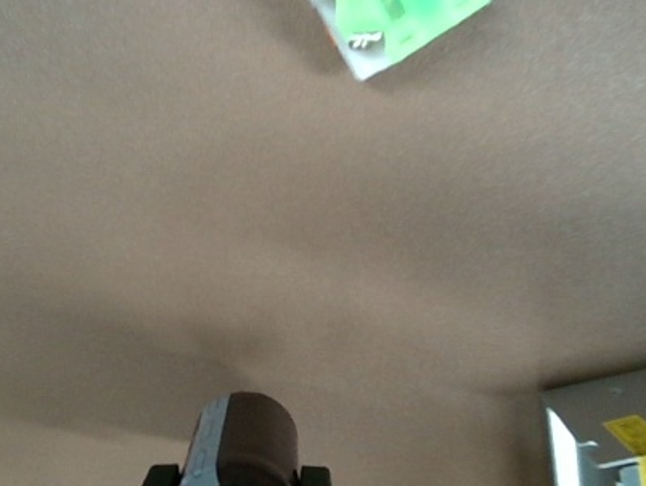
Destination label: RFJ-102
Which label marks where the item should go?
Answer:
The item should go to the spot labelled RFJ-102.
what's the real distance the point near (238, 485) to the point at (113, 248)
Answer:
79 mm
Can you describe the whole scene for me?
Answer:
The camera looks onto a mostly empty brownish surface with soft shadows. A vivid item with a pale base is cut off by the top edge, and part of a greyish object with a yellow patch shows in the bottom right corner. A dark, rounded part, likely the gripper, pokes in from the bottom.
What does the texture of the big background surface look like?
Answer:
It looks matte with a fine, slightly grainy texture.
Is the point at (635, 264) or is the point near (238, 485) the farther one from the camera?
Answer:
The point at (635, 264)
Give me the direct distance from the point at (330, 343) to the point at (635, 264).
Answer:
92 mm
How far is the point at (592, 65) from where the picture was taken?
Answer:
171 mm
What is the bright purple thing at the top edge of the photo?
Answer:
It's bright green, not purple.
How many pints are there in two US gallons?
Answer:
There are 16 US pints in two US gallons.
